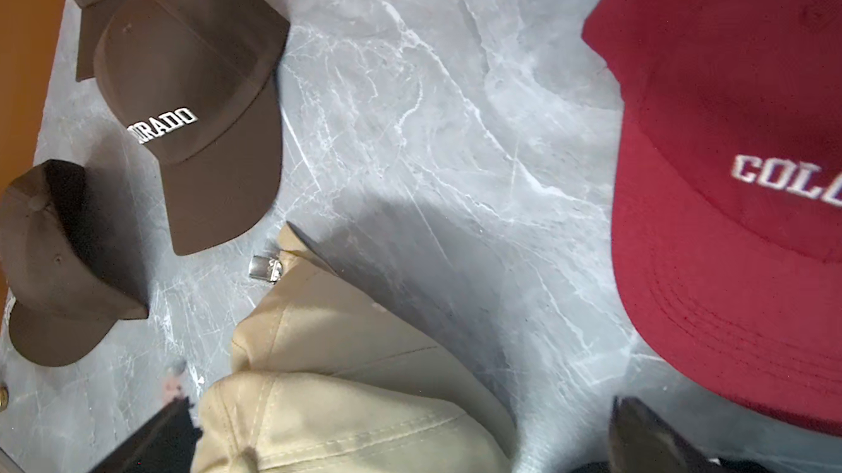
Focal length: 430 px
- relative to the brown cap located at x=189, y=50, is the beige cap located at x=354, y=467 left or right in the picture?
- Right.
- Quick check: if the gripper pushes 10 cm straight ahead, do the fingertips go beyond the beige cap located at x=354, y=467?
- Yes.
- Toward the brown cap located at x=189, y=50, does the beige cap located at x=354, y=467 need to move up or down in the image?
- Up.
- gripper goes 60 cm forward, fingertips short of the brown cap located at x=189, y=50?
- No.
